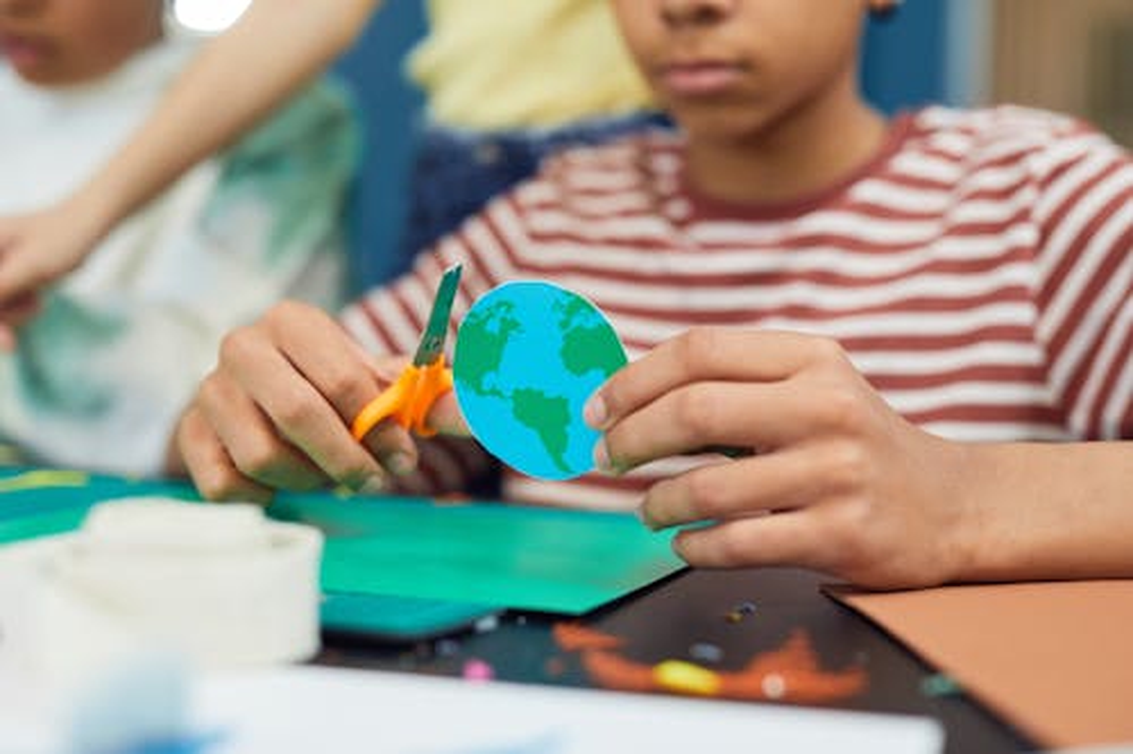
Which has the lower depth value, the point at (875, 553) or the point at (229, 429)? The point at (875, 553).
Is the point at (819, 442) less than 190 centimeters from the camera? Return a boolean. True
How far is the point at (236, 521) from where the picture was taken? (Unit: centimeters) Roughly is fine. 71 centimeters.
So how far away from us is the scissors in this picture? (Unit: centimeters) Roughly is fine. 84 centimeters.
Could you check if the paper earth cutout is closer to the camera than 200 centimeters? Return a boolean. True
